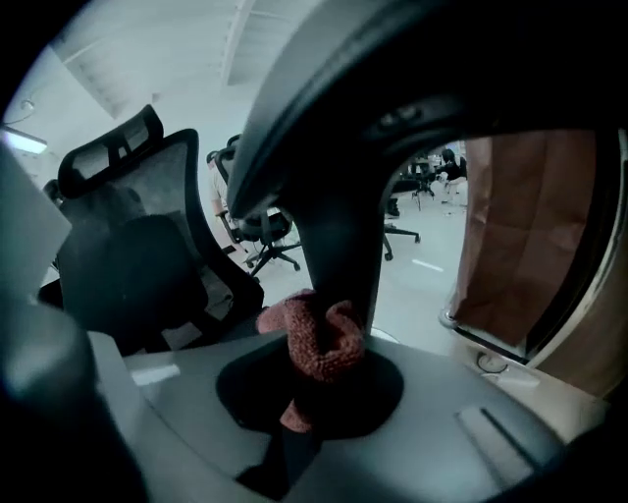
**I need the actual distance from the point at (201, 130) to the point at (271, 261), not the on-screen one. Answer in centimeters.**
220.1 centimeters.

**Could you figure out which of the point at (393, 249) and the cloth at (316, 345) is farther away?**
The point at (393, 249).

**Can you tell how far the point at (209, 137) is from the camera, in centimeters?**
155.6 centimeters.

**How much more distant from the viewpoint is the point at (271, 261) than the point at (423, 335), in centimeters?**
99.4 centimeters.

